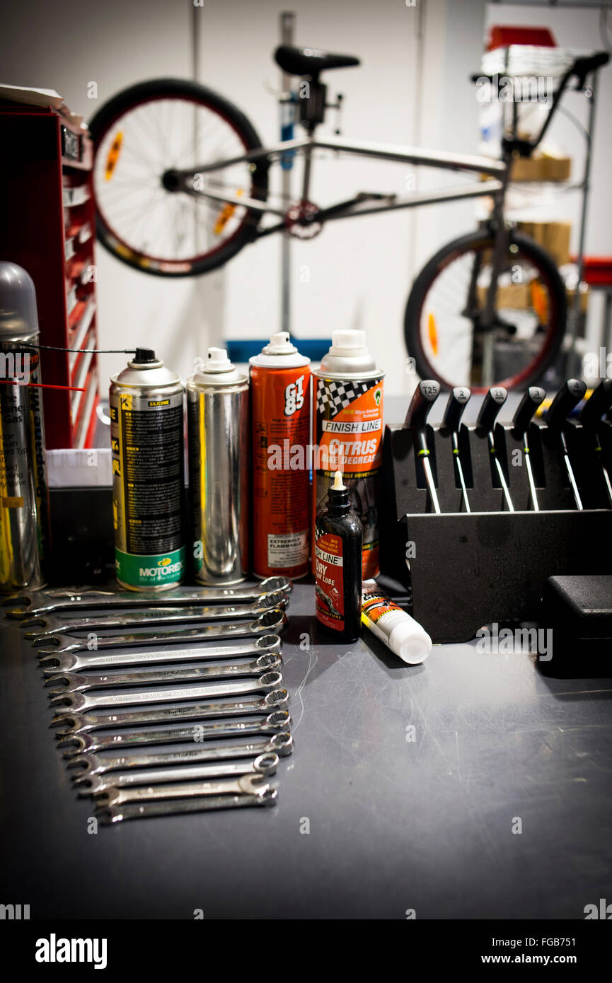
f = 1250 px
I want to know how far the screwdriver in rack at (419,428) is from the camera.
The camera is 114.1 centimetres from the screwdriver in rack at (419,428).
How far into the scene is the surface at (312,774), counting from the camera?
The surface at (312,774) sits about 91.1 centimetres away.
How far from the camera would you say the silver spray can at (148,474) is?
109.8 centimetres from the camera.
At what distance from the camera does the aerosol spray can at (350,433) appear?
111.5 centimetres or so.
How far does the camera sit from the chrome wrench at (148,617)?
About 108.7 centimetres.
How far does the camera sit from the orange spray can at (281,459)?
Approximately 113.7 centimetres.
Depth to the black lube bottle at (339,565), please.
The depth is 105.1 centimetres.
